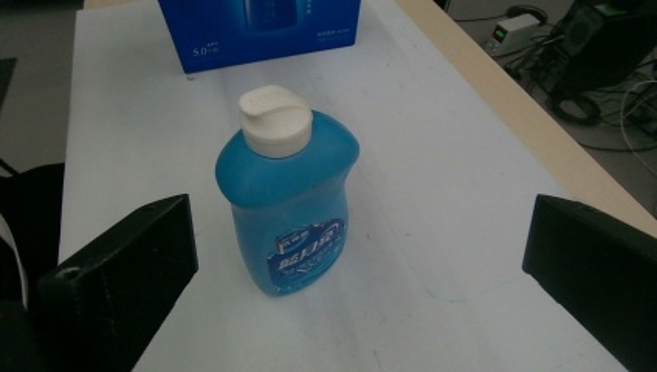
Does the white cap at (276, 113) have a width larger than 5.3 cm? Yes or no?
no
Compared with the white cap at (276, 113), is the blue box at (228, 33) down or up in the picture?
up
If the gripper picked up the blue box at (228, 33), would it bring it closer to the camera or farther from the camera to place it at the blue bottle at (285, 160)?
closer
